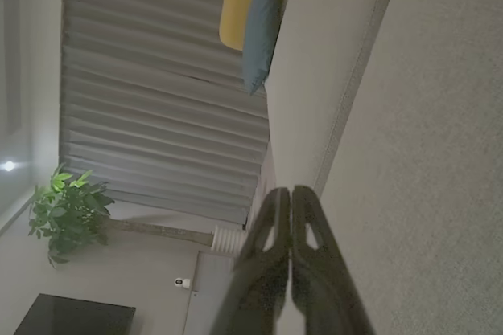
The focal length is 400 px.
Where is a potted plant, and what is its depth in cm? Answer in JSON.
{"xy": [70, 203], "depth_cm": 343.1}
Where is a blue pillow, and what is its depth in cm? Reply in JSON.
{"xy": [266, 2], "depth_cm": 169.4}
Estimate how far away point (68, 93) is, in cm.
382.3
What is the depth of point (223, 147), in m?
4.189
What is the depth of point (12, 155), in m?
3.711
